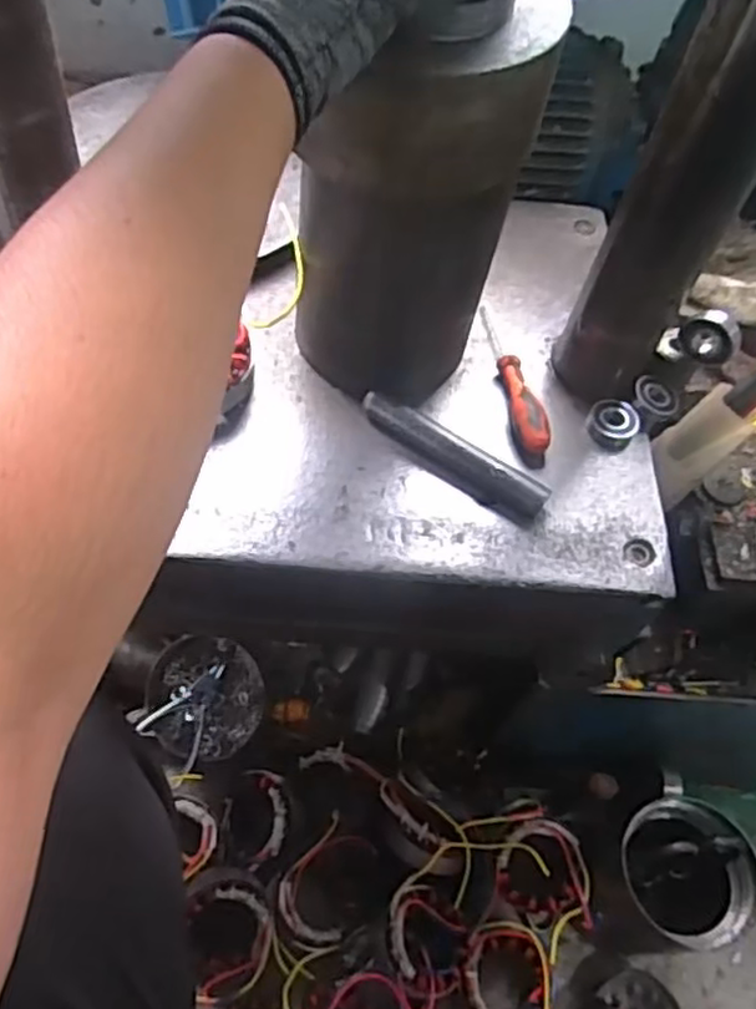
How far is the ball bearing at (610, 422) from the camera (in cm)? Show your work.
Opposite edges: (587, 425), (640, 425)
Real size parallel to the image plane ≈ 3.8 cm
Apparent size = 640 − 587 = 53 px
Focal length ≈ 810 px
Distance from the camera = focal length × real size ÷ apparent size = 810 × 3.8 ÷ 53 = 58.1 cm
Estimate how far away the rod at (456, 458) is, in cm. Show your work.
Opposite edges: (362, 406), (543, 510)
Real size parallel to the image plane ≈ 14.4 cm
Apparent size = √((543 − 362)² + (510 − 406)²) = 209 px
Distance from the camera = focal length × real size ÷ apparent size = 810 × 14.4 ÷ 209 = 55.8 cm
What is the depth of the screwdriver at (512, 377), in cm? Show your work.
Opposite edges: (485, 305), (529, 468)
Real size parallel to the image plane ≈ 12.4 cm
Apparent size = √((529 − 485)² + (468 − 305)²) = 169 px
Distance from the camera = focal length × real size ÷ apparent size = 810 × 12.4 ÷ 169 = 59.4 cm
